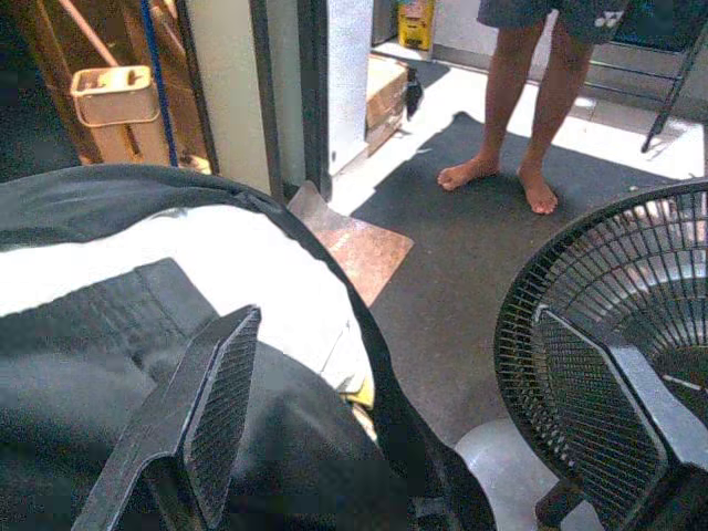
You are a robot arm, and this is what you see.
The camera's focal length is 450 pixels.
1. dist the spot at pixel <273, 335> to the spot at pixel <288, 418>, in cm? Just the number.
6.5
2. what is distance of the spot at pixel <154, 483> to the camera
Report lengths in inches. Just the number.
2.6
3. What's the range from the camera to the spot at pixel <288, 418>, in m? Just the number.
0.185
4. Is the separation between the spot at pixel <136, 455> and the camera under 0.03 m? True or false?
false
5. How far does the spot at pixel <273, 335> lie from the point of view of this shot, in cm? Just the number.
24.3
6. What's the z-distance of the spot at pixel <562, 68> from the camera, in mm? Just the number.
1108
